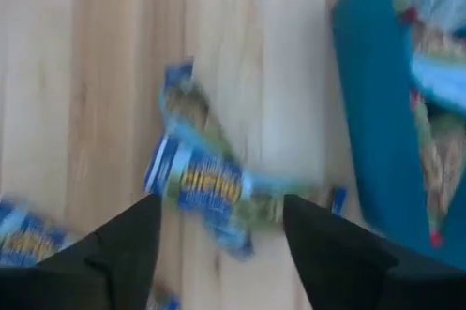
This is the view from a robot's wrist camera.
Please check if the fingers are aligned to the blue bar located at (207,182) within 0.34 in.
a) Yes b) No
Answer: b) No
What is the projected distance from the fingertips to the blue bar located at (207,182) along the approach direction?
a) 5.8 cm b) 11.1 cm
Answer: a) 5.8 cm
